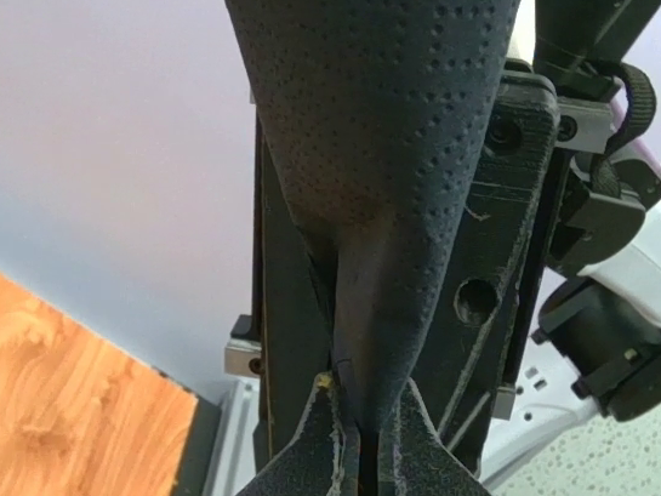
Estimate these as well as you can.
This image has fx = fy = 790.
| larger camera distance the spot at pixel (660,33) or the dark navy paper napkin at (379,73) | The spot at pixel (660,33) |
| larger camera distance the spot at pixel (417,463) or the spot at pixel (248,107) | The spot at pixel (248,107) |
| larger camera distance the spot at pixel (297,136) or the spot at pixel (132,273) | The spot at pixel (132,273) |
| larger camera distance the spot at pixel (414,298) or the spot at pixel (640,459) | The spot at pixel (640,459) |
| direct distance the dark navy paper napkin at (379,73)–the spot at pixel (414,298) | 3cm |
